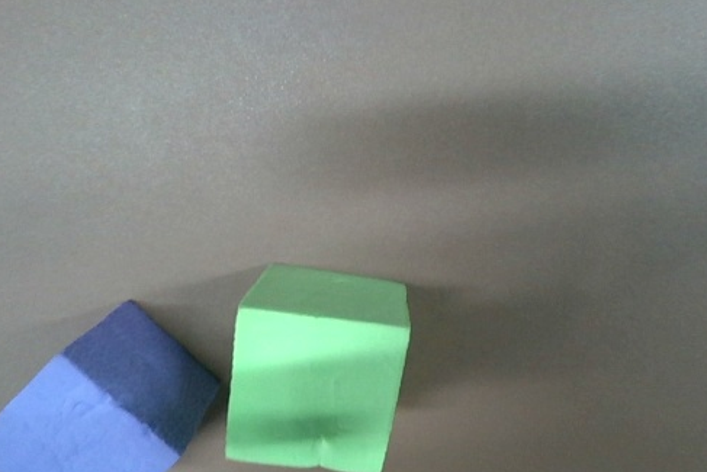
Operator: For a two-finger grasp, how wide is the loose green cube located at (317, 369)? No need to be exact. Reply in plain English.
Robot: Close to 6 cm.
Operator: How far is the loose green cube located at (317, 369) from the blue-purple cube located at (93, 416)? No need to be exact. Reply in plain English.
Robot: That's roughly 9 cm.
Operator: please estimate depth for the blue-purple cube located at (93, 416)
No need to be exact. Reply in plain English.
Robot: Roughly 21 cm from the viewpoint.
